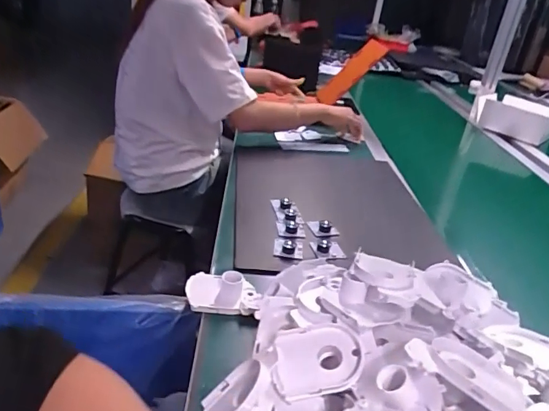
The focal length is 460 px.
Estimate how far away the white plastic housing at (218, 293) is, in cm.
59.5
